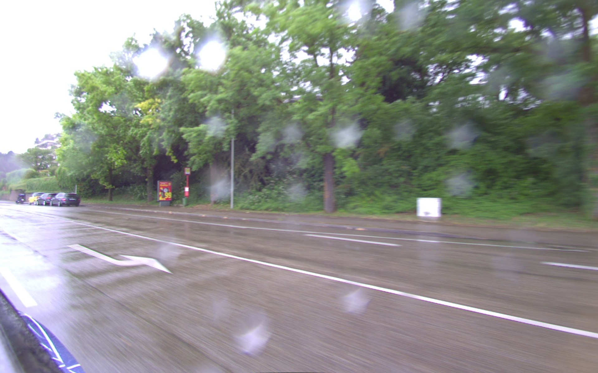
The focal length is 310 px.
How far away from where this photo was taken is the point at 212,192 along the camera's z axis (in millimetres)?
30065

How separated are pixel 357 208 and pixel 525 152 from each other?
926 centimetres

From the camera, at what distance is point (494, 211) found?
1329 centimetres

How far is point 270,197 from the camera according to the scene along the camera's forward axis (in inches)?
841

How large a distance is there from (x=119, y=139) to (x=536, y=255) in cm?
3095

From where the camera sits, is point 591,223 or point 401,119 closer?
point 591,223

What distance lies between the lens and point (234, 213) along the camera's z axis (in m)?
20.1

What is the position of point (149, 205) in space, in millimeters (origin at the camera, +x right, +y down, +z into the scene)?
(-14090, 1946, 30322)

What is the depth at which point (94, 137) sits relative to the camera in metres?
24.6

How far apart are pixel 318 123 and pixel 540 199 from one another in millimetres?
10909

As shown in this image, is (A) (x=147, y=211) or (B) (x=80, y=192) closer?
(A) (x=147, y=211)

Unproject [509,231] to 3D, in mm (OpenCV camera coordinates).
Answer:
(7459, 1549, 10801)

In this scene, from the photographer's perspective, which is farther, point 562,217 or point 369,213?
point 369,213

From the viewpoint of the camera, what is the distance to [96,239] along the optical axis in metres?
9.52

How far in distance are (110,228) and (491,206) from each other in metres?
15.7

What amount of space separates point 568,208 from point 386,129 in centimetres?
930

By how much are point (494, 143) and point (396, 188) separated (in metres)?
5.49

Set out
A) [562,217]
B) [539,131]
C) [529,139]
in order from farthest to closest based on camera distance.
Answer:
[529,139] > [539,131] > [562,217]

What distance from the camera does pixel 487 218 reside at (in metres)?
13.3

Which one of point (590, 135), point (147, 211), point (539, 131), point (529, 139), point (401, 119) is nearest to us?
point (590, 135)

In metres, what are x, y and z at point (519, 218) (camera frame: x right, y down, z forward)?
(9.21, 1.33, 12.73)

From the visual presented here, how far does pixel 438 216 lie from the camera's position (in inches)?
513

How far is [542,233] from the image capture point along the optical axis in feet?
33.5
